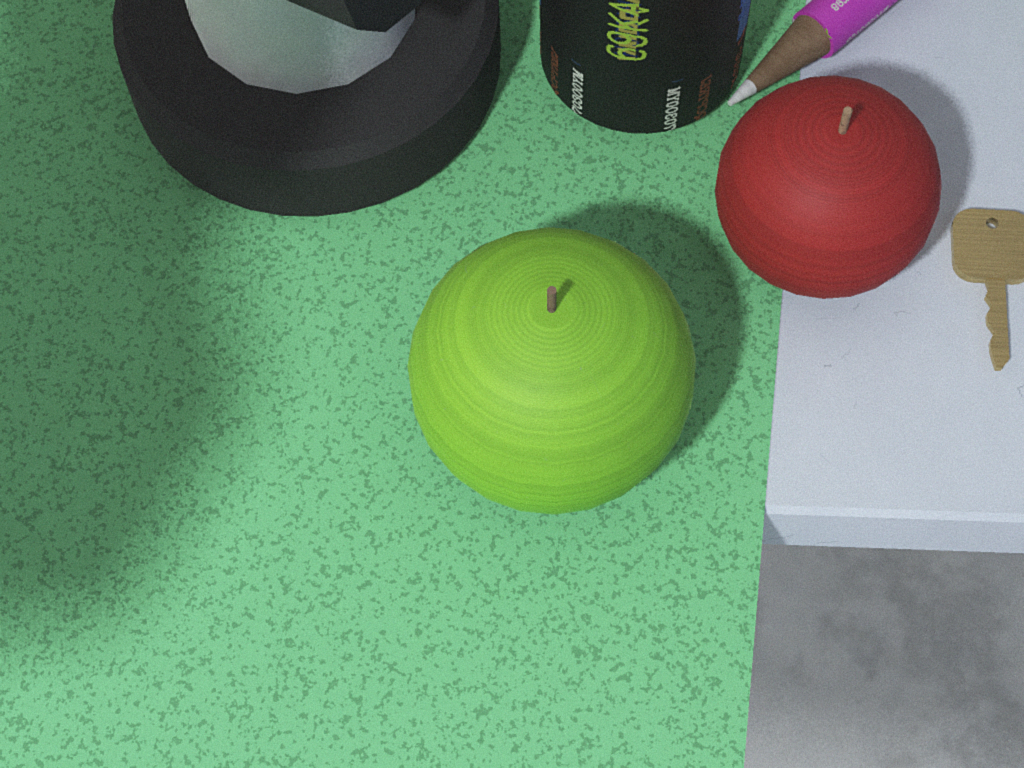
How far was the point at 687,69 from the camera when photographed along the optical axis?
21.19 inches

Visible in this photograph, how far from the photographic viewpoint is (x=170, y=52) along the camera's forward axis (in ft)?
1.797

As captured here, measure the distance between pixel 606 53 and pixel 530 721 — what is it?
19.9 centimetres

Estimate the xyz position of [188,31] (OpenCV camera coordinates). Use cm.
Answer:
(-10.1, -11.0, 55.1)

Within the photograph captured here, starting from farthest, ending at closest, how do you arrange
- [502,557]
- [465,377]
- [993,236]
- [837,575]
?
[837,575]
[993,236]
[502,557]
[465,377]

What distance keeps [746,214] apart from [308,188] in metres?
0.135

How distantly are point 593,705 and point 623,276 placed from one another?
0.121m

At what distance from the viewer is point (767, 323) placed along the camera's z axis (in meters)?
0.543

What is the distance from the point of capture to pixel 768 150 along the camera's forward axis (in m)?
0.504

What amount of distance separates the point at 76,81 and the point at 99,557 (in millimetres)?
169

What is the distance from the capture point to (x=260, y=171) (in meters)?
0.535

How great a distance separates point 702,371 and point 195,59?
0.184 meters

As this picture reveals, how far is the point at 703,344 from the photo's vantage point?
1.771 ft

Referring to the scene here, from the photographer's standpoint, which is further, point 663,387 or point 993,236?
point 993,236

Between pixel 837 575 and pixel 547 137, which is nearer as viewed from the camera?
pixel 547 137

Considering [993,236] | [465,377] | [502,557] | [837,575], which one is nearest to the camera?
[465,377]

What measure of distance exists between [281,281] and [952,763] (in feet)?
2.985

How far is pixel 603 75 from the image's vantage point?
0.542 meters

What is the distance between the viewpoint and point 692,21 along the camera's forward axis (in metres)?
0.516

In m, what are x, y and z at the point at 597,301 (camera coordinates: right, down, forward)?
(0.023, -0.022, 0.465)

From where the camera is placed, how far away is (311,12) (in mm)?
507

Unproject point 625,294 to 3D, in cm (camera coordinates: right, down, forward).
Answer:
(3.0, -2.4, 46.9)

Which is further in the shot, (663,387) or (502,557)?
(502,557)
